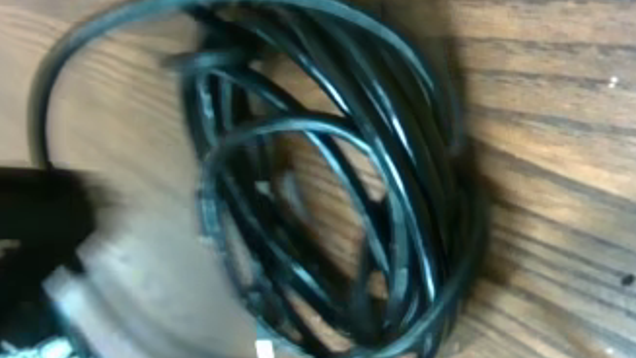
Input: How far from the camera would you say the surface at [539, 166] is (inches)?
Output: 5.0 inches.
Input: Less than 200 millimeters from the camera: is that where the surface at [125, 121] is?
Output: No.
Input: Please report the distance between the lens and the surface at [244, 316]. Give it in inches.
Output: 11.3 inches.
